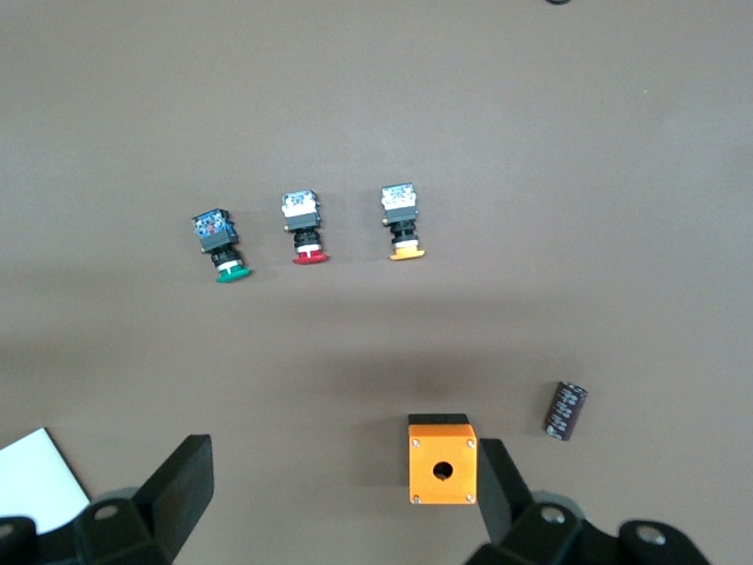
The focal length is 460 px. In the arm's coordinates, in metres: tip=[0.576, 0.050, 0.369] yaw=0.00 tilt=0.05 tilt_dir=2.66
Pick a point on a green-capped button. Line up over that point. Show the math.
Green-capped button: at (225, 246)
Spot straight below the gripper: (381, 305)
Offset right in the picture ≈ -0.173 m
Offset up in the picture ≈ 0.072 m
Picture right, in the arm's axes = (cos(yaw), sin(yaw)) = (cos(0.00), sin(0.00)) = (1.000, 0.000)
Picture up, in the arm's axes = (-sin(yaw), cos(yaw)) = (0.000, 1.000)
Move = offset right · picture right + offset up · picture up = -0.173 · (1.000, 0.000) + 0.072 · (0.000, 1.000) = (-0.173, 0.072) m
Goal = tip + move = (0.576, 0.050) + (-0.173, 0.072) = (0.403, 0.122) m
Distance to move = √((-0.173)² + 0.072²) = 0.187 m
Lined up to begin with (within 0.02 m)? 0.187 ≥ 0.02, so no
